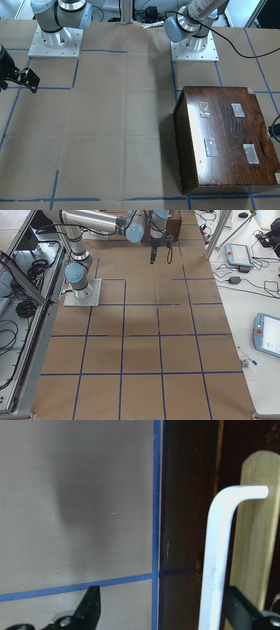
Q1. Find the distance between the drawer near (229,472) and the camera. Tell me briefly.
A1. Depth: 15.9 cm.

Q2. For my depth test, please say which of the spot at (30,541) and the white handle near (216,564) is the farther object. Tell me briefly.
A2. the spot at (30,541)

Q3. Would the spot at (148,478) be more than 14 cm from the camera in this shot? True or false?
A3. True.

